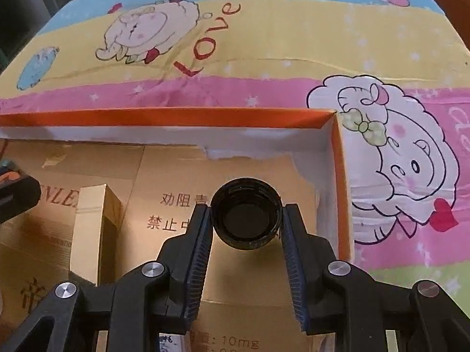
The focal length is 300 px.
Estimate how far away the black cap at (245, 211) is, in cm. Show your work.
Physical span ≈ 3.1 cm
Opposite edges: (244, 177), (248, 249)
Span in pixels = sqrt((248 - 244)^2 + (249 - 177)^2) = 72 px
Depth = focal length * physical span / span in pixels = 300 * 3.1 / 72 = 12.9 cm
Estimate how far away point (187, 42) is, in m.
0.243
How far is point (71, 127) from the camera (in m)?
0.170
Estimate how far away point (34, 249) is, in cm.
13.4
